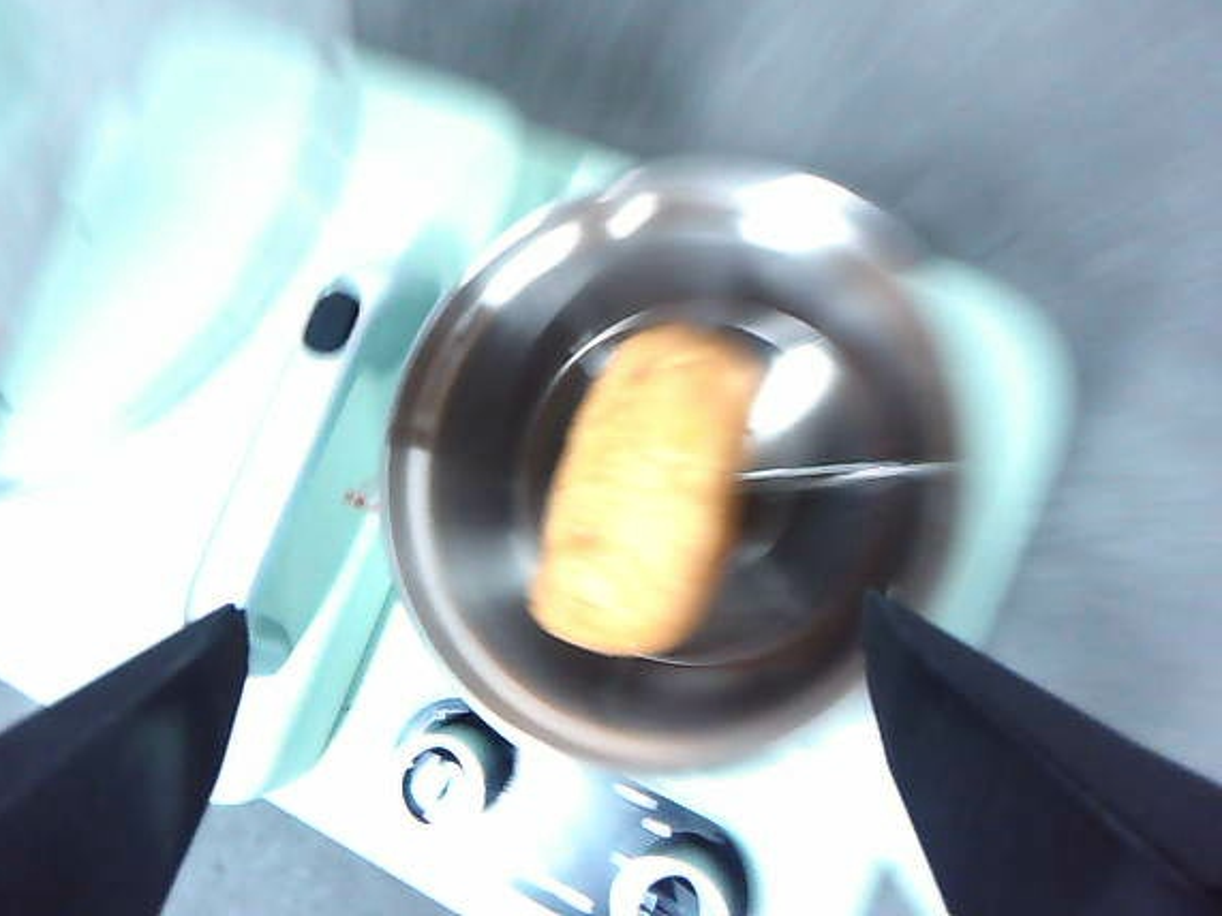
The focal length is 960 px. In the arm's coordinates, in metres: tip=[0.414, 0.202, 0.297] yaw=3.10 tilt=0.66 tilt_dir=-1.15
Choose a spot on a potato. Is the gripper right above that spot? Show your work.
Potato: pixel (643, 486)
Spot straight below the gripper: (738, 619)
Error right in the image ≈ -0.018 m
Error up in the image ≈ 0.034 m
Image right, in the arm's axes = (cos(yaw), sin(yaw)) = (cos(3.10), sin(3.10)) = (-0.999, 0.042)
Image up, in the arm's axes = (-sin(yaw), cos(yaw)) = (-0.042, -0.999)
Move = error right · image right + error up · image up = -0.018 · (-0.999, 0.042) + 0.034 · (-0.042, -0.999) = (0.017, -0.035) m
Target = tip + move = (0.414, 0.202) + (0.017, -0.035) = (0.431, 0.167) m
Length of the move = √(0.017² + (-0.035)²) = 0.039 m
Lined up (within 0.02 m)? 0.039 ≥ 0.02, so no
